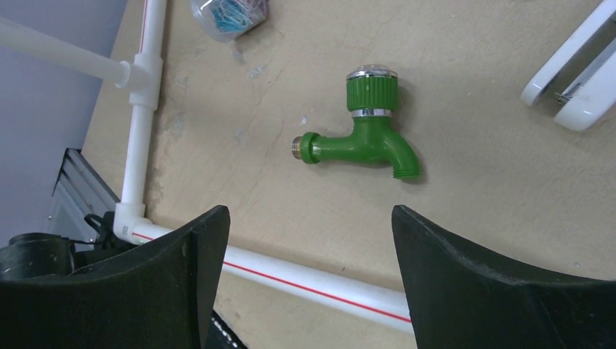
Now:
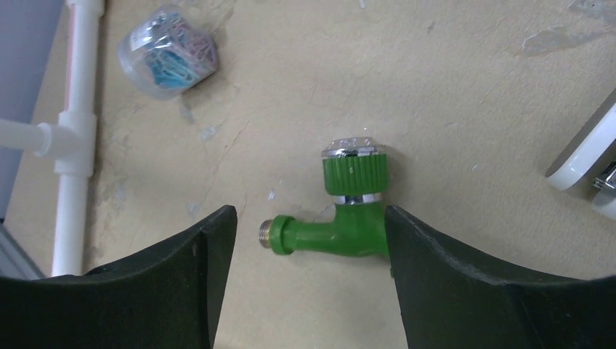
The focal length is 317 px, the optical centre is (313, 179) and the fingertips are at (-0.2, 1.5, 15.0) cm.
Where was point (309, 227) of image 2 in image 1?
[332, 140]
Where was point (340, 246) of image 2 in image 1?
[355, 153]
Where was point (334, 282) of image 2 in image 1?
[349, 188]
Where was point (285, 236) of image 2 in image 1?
[312, 147]
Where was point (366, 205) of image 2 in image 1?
[378, 118]
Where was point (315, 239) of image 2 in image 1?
[337, 149]
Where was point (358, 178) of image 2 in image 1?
[372, 94]
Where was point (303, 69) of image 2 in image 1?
[338, 17]
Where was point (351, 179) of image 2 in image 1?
[367, 95]
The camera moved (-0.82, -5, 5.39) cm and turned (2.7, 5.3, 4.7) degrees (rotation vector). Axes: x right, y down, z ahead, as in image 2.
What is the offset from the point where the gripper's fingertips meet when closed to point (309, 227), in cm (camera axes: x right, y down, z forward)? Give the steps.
Same point in image 1: (332, 140)
Lens distortion: small
With the camera's turn undone = (332, 140) rotated by (-2.7, -5.3, -4.7) degrees = (300, 155)
Disparity in y = 155 - 227 = -72 px
Pixels from centre = 155 - 179 = -24 px
Depth = (focal length × move down - pixels from centre × move ahead) / disparity = (317 × (-5) - (-24) × 5.39) / (-72) = (-1585 - (-129.36)) / (-72) = -1455.64 / (-72) = 20.2 cm
Right of the camera = (x - centre x) × depth / focal length = (309 - 313) × 20.2 / 317 = -0.3 cm
Down from the camera = (y - centre y) × depth / focal length = (227 - 179) × 20.2 / 317 = 3.1 cm
From the fingertips = (right, down, depth) - fingertips = (-0.3, 3.1, 20.2) - (-0.2, 1.5, 15.0) = (-0.1, 1.6, 5.2) cm
Would closing now pinch that exact spot? no
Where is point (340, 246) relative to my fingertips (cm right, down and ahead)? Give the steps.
Same point in image 1: (355, 153)
Lens distortion: small
With the camera's turn undone = (355, 153) rotated by (-2.7, -5.3, -4.7) degrees = (324, 166)
Disparity in y = 166 - 246 = -80 px
Pixels from centre = 166 - 179 = -13 px
Depth = (focal length × move down - pixels from centre × move ahead) / disparity = (317 × (-5) - (-13) × 5.39) / (-80) = (-1585 - (-70.07)) / (-80) = -1514.93 / (-80) = 18.9 cm
Right of the camera = (x - centre x) × depth / focal length = (340 - 313) × 18.9 / 317 = 1.6 cm
Down from the camera = (y - centre y) × depth / focal length = (246 - 179) × 18.9 / 317 = 4.0 cm
From the fingertips = (right, down, depth) - fingertips = (1.6, 4.0, 18.9) - (-0.2, 1.5, 15.0) = (1.8, 2.5, 3.9) cm
Would closing now pinch that exact spot? no
